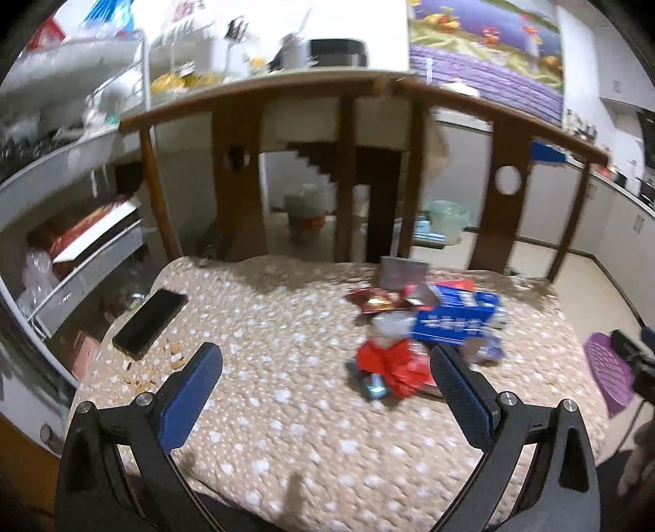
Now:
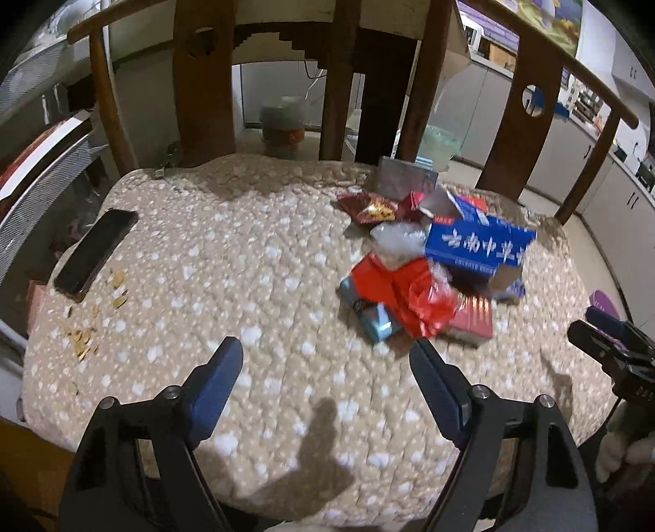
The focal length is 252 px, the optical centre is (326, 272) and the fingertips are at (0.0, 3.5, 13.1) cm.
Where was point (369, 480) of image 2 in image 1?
[364, 497]
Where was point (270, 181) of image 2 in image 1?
[296, 279]
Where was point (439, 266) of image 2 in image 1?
[419, 344]
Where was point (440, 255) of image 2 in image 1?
[423, 335]
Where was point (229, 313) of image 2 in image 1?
[267, 380]
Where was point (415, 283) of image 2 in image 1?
[399, 358]
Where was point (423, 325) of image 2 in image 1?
[406, 388]
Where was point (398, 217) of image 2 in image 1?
[395, 306]
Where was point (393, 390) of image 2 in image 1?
[384, 433]
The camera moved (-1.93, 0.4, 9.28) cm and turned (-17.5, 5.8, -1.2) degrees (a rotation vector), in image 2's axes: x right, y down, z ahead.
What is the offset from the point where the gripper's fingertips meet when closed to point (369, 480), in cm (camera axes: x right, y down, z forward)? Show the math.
Match in image 1: (364, 497)
Lens distortion: too large to triangulate
Depth ~ 13.7 cm
Right of the camera ~ 3.2 cm
Down from the camera ~ 15.3 cm
Offset = (right, down, depth) - fingertips = (3.2, 15.3, 13.7) - (0.0, 3.5, 13.1) = (3.2, 11.8, 0.6) cm
If I closed now, would that point be between the fingertips? no
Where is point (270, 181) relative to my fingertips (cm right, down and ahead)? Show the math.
Match in image 1: (296, 279)
Lens distortion: too large to triangulate
Depth ~ 33.1 cm
Right of the camera ~ -7.8 cm
Down from the camera ~ -12.7 cm
Offset = (right, down, depth) - fingertips = (-7.8, -12.7, 33.1) - (0.0, 3.5, 13.1) = (-7.8, -16.2, 20.0) cm
If I closed now, would that point be between the fingertips? no
